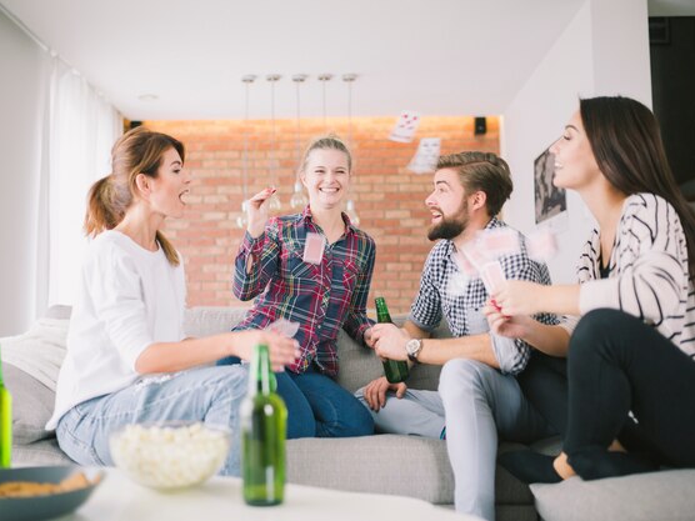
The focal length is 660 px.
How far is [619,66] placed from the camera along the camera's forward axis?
386 centimetres

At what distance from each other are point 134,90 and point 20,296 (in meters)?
2.05

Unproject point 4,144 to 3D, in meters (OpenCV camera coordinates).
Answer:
(-2.15, -0.73, 4.10)

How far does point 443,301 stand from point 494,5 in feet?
8.14

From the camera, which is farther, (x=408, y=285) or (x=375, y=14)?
(x=408, y=285)

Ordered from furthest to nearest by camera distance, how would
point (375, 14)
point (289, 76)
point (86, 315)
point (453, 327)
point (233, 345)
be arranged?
point (289, 76), point (375, 14), point (453, 327), point (86, 315), point (233, 345)

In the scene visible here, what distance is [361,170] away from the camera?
21.3 feet

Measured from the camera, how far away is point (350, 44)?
14.8 ft

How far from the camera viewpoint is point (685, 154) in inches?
217

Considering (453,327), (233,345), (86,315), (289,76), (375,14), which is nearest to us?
(233,345)

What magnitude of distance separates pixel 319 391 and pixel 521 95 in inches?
165

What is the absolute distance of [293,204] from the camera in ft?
17.2

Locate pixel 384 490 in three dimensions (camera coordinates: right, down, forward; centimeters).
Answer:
(10, 62, 178)

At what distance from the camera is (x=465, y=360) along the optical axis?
5.95ft

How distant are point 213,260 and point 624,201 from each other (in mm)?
5265

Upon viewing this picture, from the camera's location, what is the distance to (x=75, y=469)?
998 mm

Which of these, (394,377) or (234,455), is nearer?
(234,455)

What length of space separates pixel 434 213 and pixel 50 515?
157 centimetres

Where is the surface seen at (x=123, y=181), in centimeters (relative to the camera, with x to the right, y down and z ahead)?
(-61, -21, 178)

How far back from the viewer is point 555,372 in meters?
1.84

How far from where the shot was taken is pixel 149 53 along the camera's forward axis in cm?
461

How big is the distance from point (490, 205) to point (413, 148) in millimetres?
4502
